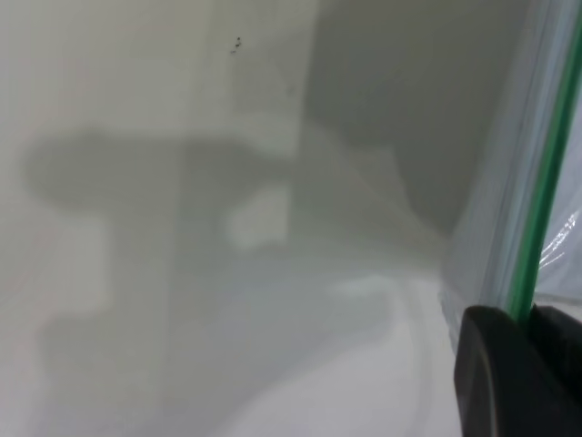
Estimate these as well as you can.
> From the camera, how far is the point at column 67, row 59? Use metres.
approximately 0.236 metres
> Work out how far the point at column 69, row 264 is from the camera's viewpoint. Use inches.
approximately 9.6 inches
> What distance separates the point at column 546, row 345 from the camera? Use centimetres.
approximately 11.2 centimetres
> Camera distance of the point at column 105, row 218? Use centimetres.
approximately 24.5 centimetres
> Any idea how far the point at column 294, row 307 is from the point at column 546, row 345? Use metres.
approximately 0.165 metres
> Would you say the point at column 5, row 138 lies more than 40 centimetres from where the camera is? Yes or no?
no
